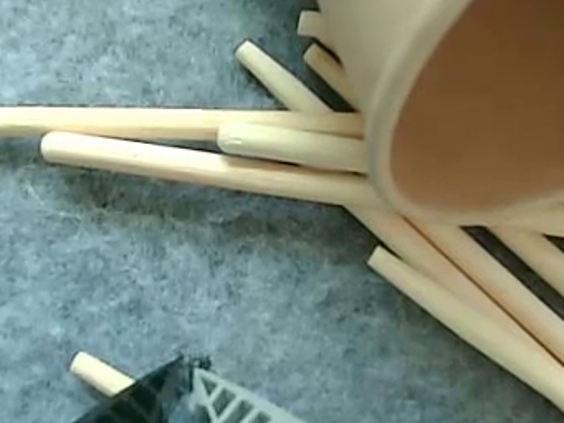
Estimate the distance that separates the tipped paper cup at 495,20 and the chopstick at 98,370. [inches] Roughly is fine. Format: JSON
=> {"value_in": 4}
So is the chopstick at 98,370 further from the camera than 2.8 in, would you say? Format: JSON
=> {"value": true}
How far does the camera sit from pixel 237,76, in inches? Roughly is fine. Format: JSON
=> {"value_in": 6}
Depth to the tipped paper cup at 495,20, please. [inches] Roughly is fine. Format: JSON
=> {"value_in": 5}
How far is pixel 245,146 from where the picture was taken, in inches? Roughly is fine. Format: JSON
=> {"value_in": 5}
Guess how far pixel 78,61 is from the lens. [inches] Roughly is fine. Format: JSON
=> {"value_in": 6}
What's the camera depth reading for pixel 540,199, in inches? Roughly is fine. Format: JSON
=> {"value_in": 5}
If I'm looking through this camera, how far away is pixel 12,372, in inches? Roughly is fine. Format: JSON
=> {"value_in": 5}
